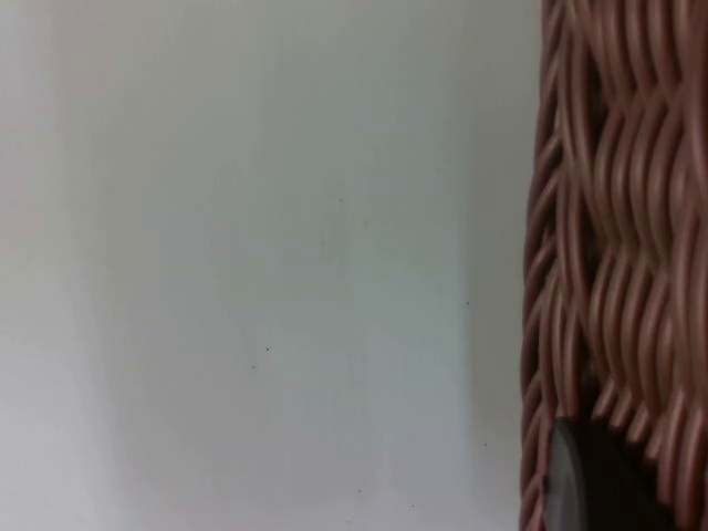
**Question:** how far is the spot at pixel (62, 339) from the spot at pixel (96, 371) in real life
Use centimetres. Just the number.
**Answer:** 1.5

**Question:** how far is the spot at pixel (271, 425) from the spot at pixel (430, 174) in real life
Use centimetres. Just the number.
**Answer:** 11.3

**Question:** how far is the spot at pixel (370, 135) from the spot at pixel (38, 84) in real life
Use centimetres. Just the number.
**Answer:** 11.2

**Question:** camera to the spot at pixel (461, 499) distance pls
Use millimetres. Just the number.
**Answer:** 276

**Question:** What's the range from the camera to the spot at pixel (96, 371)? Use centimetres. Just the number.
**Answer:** 22.3

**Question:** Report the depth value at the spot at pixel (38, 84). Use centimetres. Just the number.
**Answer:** 21.3

